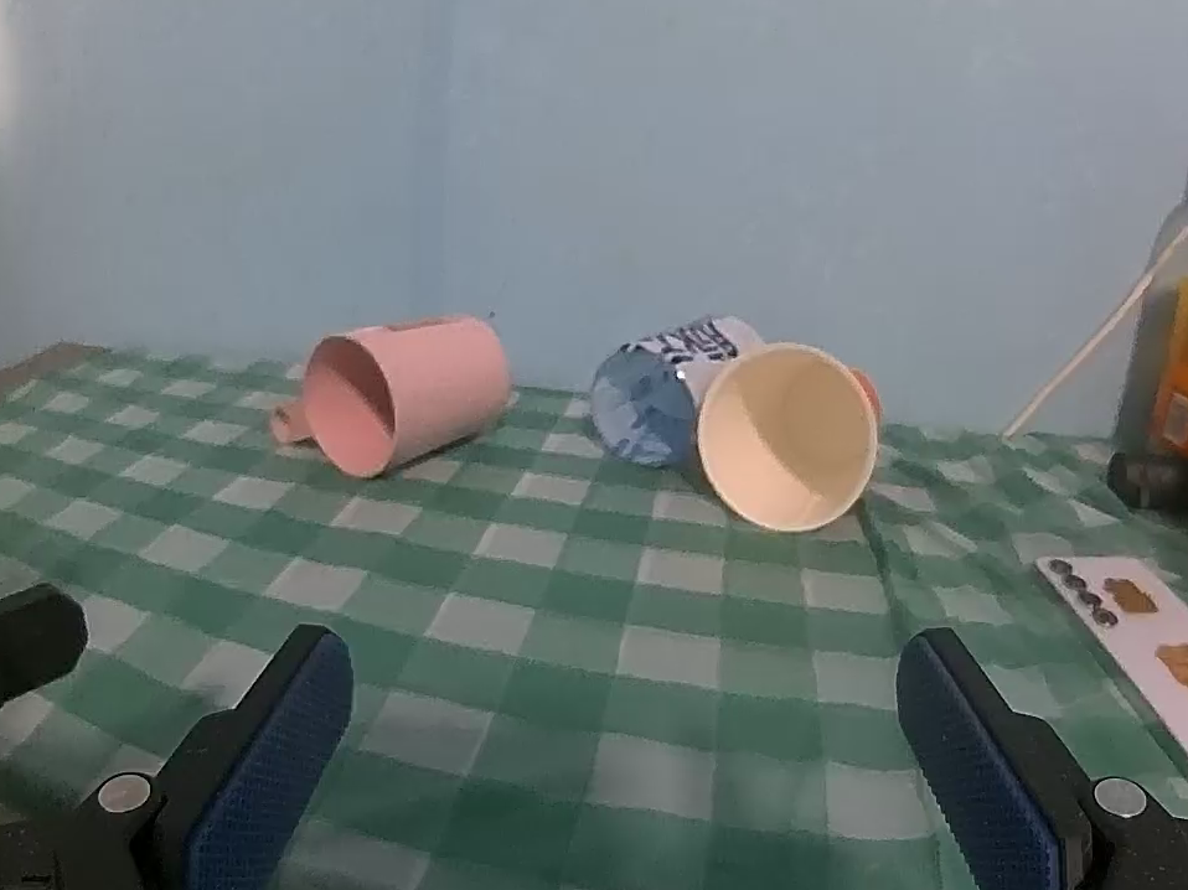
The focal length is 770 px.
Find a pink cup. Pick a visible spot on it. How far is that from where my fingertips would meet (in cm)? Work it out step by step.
Where the fingertips would meet: at (634, 647), depth ≈ 12.9 cm
Pink cup: at (359, 417), depth ≈ 40.8 cm
Forward = object depth − fingertip depth = 40.8 − 12.9 = 27.9 cm
Right of the fingertips ≈ -15.1 cm
Down from the fingertips ≈ -4.7 cm
Straight-line distance = √(forward² + right² + down²) = √(27.9² + (-15.1)² + (-4.7)²) = 32.1 cm
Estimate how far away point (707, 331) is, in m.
0.442
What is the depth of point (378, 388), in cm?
41.9
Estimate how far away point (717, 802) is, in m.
0.199
